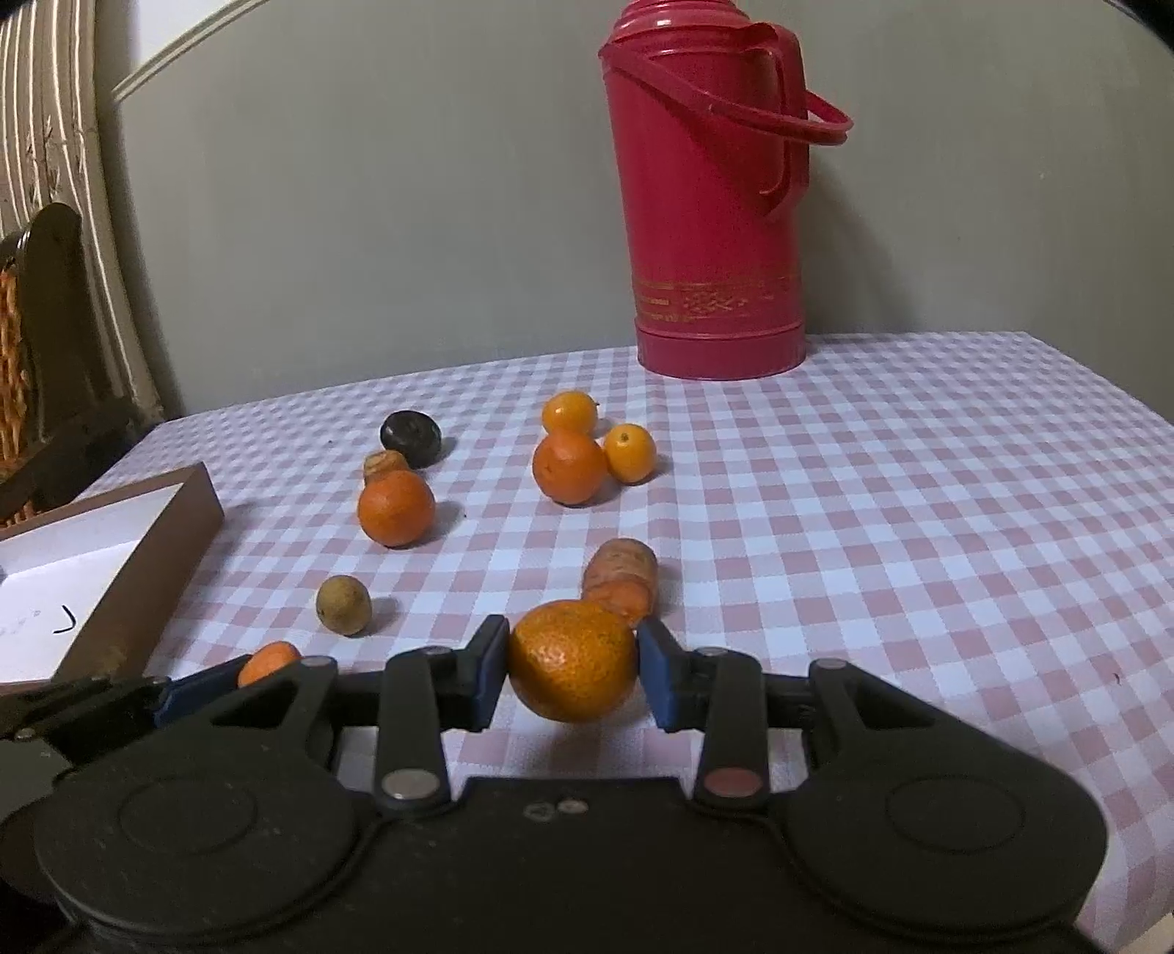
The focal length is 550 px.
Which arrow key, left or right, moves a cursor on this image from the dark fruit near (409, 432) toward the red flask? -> Right.
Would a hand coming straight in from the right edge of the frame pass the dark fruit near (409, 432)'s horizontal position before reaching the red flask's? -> No.
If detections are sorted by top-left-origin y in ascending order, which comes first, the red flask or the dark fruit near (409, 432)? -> The red flask.
